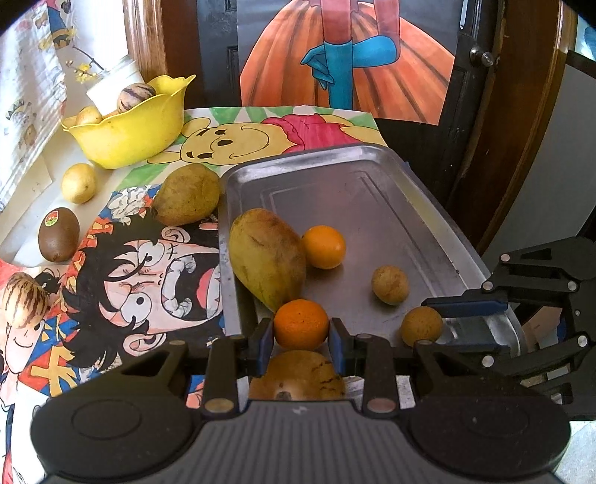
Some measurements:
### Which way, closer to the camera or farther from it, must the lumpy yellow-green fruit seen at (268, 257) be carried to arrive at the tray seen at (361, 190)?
Farther.

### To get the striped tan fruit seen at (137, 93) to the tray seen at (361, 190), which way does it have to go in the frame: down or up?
Down.

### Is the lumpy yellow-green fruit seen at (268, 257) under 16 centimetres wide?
Yes.

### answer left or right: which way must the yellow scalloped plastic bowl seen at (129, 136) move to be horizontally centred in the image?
Right.

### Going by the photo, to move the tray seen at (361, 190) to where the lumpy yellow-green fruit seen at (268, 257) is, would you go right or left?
Left.

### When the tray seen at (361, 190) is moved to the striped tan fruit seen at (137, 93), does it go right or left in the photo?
Left.

